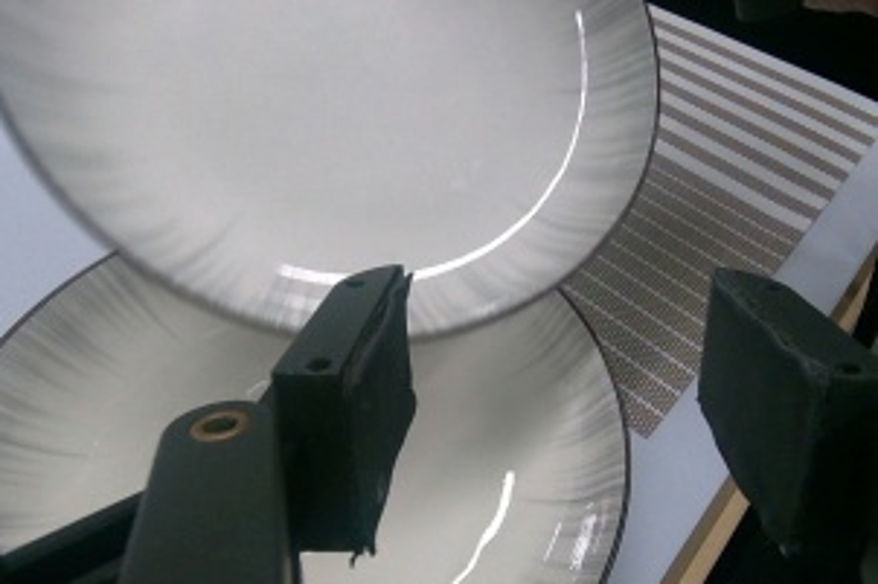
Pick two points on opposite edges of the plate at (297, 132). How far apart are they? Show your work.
Physical size ≈ 16.6 cm
Opposite edges: (30, 156), (646, 156)
Size in pixels = 646 − 30 = 616 px
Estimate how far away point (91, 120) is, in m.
0.16
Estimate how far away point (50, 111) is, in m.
0.16
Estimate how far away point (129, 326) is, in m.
0.20
